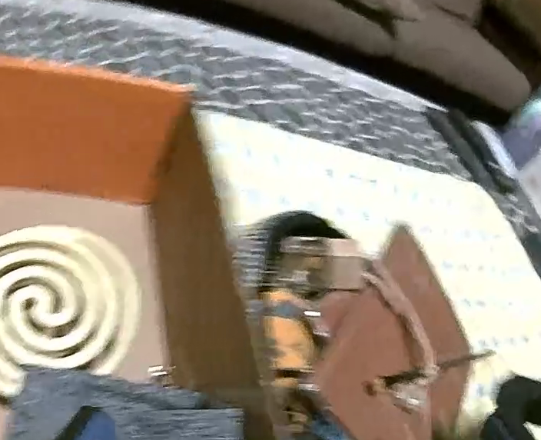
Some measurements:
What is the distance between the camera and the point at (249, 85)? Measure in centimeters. 50.9 centimeters
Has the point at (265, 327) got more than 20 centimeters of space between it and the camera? yes
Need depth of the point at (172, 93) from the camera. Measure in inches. 10.3 inches
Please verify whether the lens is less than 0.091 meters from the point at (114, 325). no
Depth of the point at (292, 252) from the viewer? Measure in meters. 0.279 meters
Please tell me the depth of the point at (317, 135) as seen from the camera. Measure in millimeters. 501 millimeters
